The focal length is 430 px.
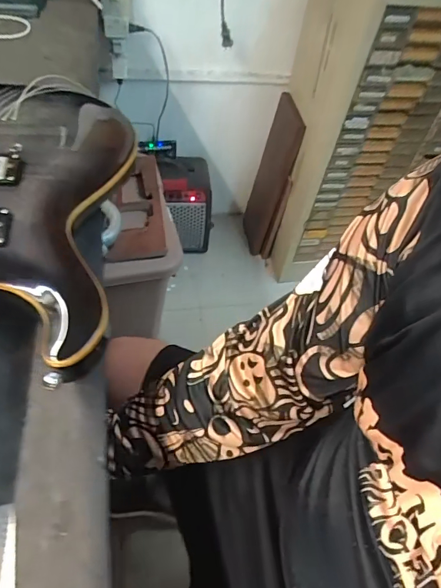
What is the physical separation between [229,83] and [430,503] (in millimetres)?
1217

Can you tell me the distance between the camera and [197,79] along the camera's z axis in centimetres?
121.4

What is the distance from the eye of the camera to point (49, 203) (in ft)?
1.414

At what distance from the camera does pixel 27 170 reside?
0.451 metres

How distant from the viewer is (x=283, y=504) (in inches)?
18.56

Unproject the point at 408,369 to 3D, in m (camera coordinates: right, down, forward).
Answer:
(0.121, 0.049, 0.277)

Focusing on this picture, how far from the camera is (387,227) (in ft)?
1.011

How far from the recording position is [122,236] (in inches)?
38.36

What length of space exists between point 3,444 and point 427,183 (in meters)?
0.372

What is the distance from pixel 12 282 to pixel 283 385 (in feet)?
0.832

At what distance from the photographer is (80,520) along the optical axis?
0.320 metres

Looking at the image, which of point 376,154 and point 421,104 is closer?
point 421,104

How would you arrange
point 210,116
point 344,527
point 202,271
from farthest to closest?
point 202,271 > point 210,116 > point 344,527

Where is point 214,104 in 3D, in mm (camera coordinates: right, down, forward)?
(-18, -568, 1290)

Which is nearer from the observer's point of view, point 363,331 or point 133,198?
point 363,331

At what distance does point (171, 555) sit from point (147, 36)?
1.215 metres

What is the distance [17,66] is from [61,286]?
60.2 centimetres

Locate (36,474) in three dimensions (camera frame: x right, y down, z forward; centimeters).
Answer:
(-14.3, 14.0, 33.4)

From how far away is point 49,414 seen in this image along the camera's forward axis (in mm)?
363

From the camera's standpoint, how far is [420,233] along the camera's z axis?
28.1 cm

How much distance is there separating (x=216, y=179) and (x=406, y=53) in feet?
2.416

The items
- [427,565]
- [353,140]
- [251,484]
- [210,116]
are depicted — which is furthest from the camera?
[210,116]

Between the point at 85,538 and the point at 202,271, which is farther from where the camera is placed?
the point at 202,271
